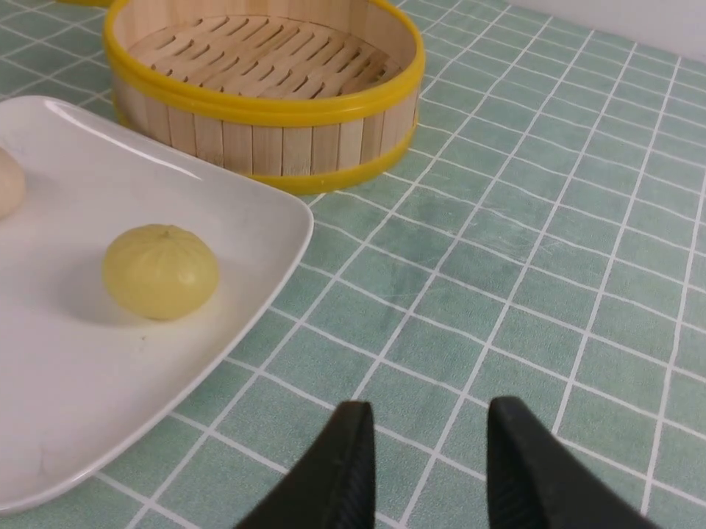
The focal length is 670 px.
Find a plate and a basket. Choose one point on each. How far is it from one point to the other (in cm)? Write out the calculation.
Plate: at (54, 375), depth ≈ 31.4 cm
Basket: at (266, 83), depth ≈ 49.5 cm
Difference in the image plane ≈ 20.0 cm
Depth difference = 49.5 − 31.4 = 18.1 cm
Distance = √(difference in the image plane² + depth difference²) = √(20.0² + 18.1²) = 27.0 cm
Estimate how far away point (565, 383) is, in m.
0.358
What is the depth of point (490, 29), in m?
0.694
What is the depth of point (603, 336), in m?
0.389
